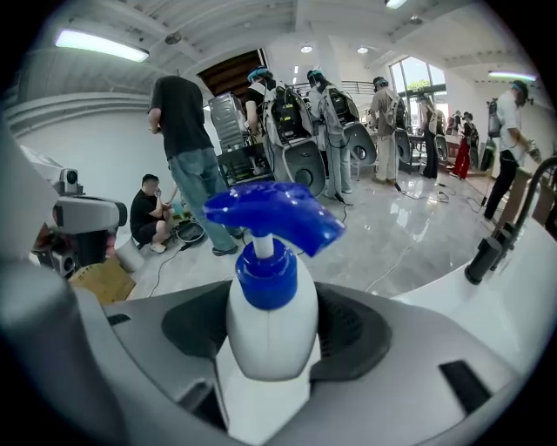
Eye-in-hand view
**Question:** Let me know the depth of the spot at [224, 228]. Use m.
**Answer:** around 1.144 metres

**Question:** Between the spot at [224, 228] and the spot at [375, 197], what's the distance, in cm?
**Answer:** around 180.7 centimetres

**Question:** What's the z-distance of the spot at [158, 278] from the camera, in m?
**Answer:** around 1.059 metres

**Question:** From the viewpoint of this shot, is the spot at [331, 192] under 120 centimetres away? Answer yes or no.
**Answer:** no

